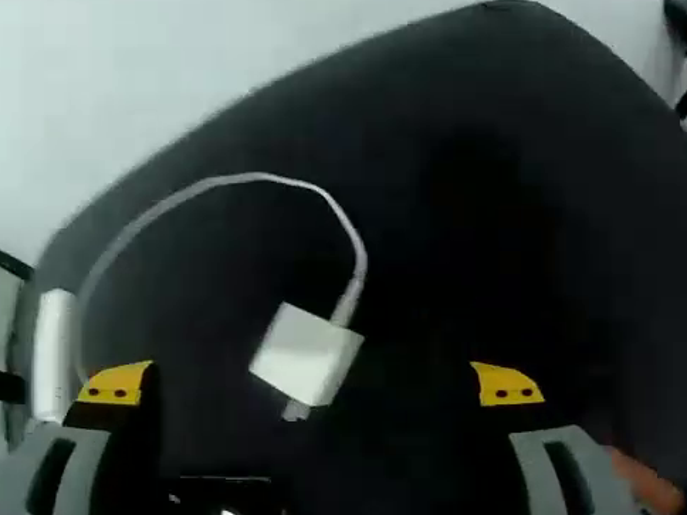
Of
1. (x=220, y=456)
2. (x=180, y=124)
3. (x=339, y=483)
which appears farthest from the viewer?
(x=180, y=124)

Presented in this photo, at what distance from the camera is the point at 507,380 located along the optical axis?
89 millimetres

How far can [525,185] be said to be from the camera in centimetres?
16.8

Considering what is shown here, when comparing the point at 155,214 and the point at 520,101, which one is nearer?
the point at 520,101

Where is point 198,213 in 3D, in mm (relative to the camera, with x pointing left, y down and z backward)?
(145, -42, -273)

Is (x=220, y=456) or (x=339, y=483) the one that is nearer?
(x=339, y=483)

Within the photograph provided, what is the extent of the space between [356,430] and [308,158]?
0.211m

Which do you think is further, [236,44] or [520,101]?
[236,44]

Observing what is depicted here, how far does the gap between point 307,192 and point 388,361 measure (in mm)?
141

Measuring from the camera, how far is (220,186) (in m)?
0.276

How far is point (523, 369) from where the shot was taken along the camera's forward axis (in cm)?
13.3

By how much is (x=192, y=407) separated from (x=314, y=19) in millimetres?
418

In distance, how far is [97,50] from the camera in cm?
21.2

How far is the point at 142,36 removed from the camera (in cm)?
22.7

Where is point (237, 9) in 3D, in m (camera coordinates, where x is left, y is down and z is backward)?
(0.116, -0.283, -0.240)

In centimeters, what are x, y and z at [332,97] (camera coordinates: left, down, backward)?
(0.8, -16.0, -27.0)

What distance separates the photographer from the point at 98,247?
34.0cm

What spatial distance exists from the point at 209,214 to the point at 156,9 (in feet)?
0.869

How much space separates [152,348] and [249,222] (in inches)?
5.89

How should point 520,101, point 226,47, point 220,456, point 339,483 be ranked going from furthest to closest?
point 226,47, point 520,101, point 220,456, point 339,483

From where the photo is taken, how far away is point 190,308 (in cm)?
22.7

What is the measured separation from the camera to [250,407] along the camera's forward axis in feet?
0.579

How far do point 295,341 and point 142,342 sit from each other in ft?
0.606
